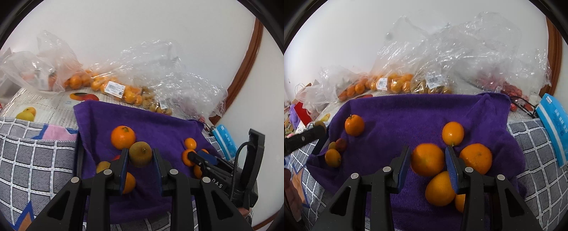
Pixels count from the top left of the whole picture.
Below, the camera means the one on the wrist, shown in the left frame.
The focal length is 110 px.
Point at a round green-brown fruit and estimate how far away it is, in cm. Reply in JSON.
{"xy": [140, 156], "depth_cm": 10.6}
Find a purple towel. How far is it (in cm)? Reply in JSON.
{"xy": [160, 128], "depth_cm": 28.2}
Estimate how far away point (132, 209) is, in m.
0.12
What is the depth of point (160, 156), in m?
0.10
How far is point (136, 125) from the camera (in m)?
0.25
